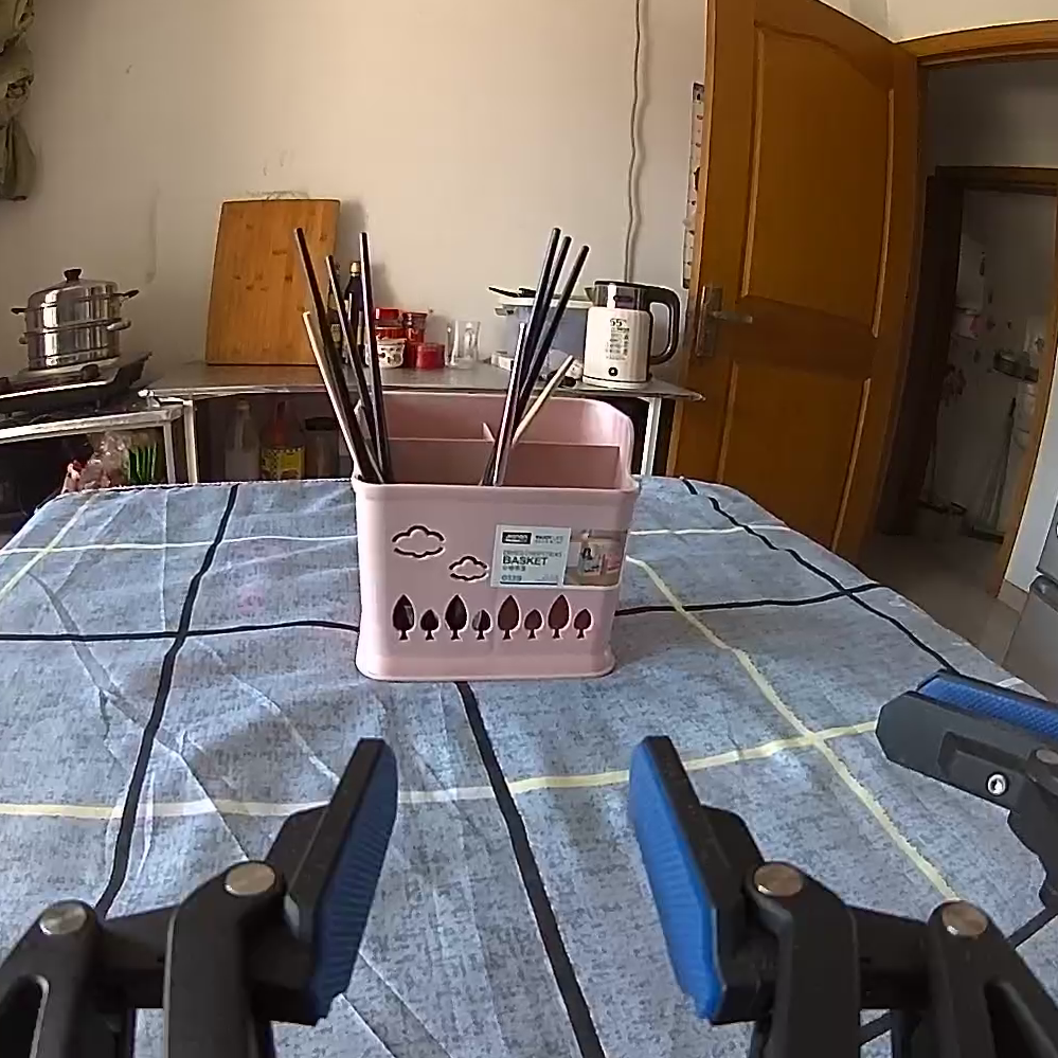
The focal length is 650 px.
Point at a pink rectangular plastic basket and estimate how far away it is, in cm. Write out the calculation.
Pixel: (440, 615)
Edge pixels: (358, 536), (625, 536)
Apparent size = 625 - 358 = 267 px
Actual size: about 13.6 cm
Distance = focal length * actual size / apparent size = 650 * 13.6 / 267 = 33.1 cm
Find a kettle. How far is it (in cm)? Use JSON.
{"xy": [622, 353], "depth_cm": 132.0}
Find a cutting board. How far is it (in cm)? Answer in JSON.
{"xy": [256, 300], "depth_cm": 140.5}
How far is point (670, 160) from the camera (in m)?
1.56
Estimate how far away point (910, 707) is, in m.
0.14
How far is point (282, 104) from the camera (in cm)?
124.7
